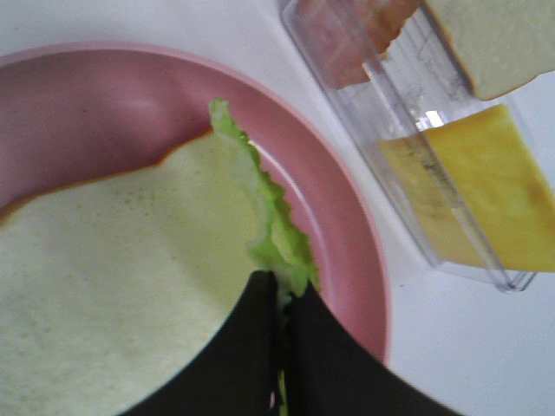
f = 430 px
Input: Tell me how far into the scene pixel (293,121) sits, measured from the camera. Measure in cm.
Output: 18.8 centimetres.
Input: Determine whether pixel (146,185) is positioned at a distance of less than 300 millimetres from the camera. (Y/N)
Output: Y.
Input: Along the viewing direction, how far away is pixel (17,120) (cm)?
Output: 15.8 centimetres.
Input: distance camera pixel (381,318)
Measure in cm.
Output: 19.8 centimetres.
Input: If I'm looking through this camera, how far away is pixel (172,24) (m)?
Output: 0.199 metres.
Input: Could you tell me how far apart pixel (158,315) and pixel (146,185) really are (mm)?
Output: 49 millimetres.
